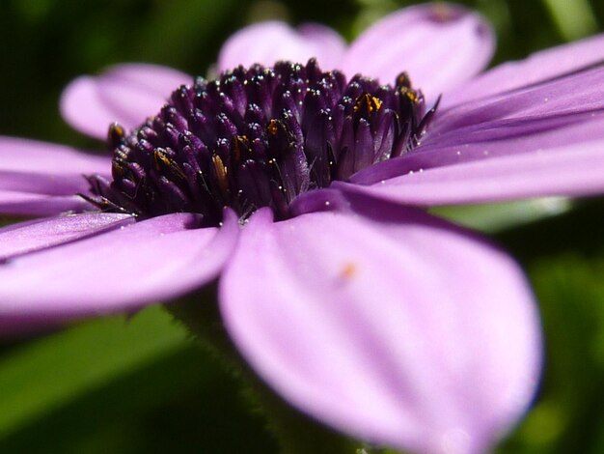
- pixel column 110, row 81 rearward offset from pixel column 249, row 305: 3.3 cm.
- the purple petal near column 119, row 97 distance to camera: 7.7 cm.
- the dark purple disc floret near column 257, row 141 camera range: 5.8 cm.
- pixel column 156, row 168 camera depth: 5.9 cm.
- pixel column 579, row 14 range from camera: 8.8 cm.
